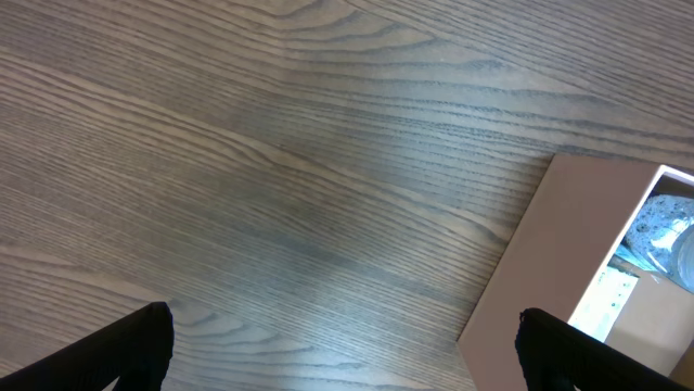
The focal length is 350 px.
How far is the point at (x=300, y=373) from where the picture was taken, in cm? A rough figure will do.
The depth is 33 cm.

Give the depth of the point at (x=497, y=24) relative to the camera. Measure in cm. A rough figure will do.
Its depth is about 27 cm.

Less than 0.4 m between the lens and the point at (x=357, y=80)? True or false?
true

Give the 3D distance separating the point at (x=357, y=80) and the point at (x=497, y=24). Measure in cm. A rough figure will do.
Roughly 11 cm in a straight line.

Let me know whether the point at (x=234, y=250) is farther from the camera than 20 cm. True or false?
true

